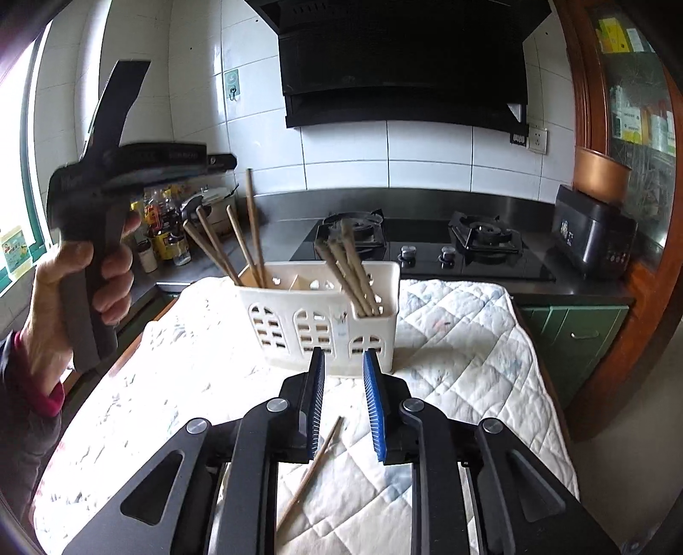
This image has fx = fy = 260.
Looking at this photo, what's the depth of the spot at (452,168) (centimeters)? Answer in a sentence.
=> The spot at (452,168) appears at a camera distance of 86.3 centimeters.
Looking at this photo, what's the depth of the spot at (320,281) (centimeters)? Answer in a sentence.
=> The spot at (320,281) appears at a camera distance of 34.2 centimeters.
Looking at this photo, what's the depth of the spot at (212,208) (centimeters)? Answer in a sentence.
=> The spot at (212,208) appears at a camera distance of 88.5 centimeters.
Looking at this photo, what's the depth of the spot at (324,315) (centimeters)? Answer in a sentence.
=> The spot at (324,315) appears at a camera distance of 29.1 centimeters.
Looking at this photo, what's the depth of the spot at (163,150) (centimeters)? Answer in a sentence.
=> The spot at (163,150) appears at a camera distance of 12.2 centimeters.
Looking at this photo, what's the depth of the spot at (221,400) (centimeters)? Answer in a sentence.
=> The spot at (221,400) appears at a camera distance of 31.9 centimeters.
